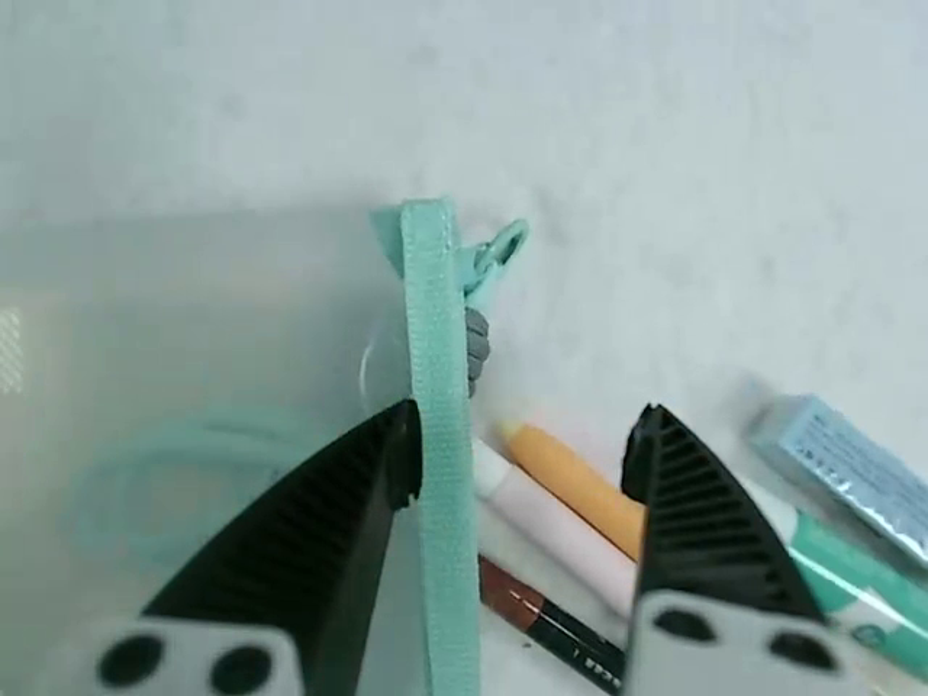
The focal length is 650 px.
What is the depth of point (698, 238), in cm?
18.8
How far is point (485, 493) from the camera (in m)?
0.176
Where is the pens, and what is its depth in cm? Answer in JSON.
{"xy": [566, 480], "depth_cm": 17.4}
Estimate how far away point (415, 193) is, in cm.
19.6
